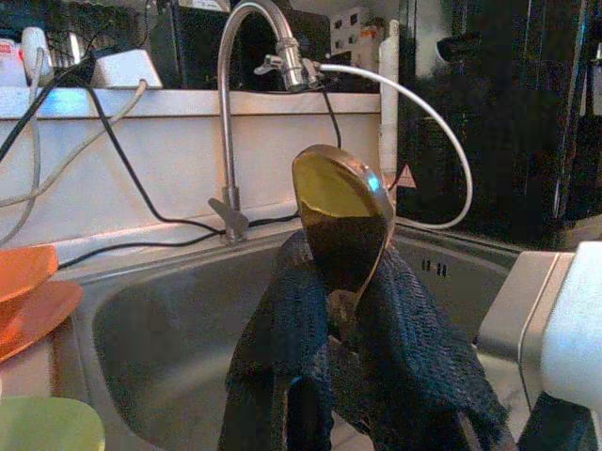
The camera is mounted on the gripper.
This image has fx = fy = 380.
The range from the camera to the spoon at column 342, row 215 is 2.9 in.
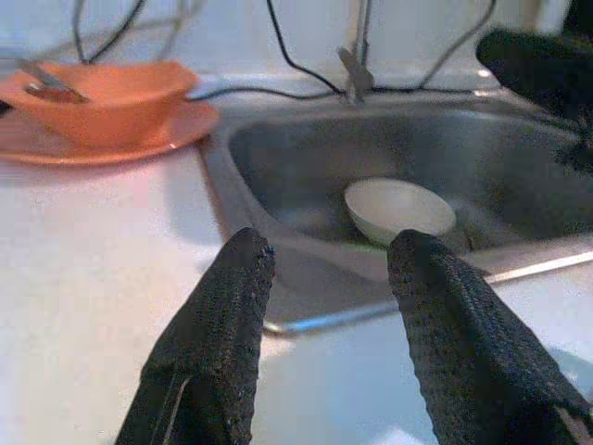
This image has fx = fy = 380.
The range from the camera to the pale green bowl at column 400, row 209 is 22.8 in.
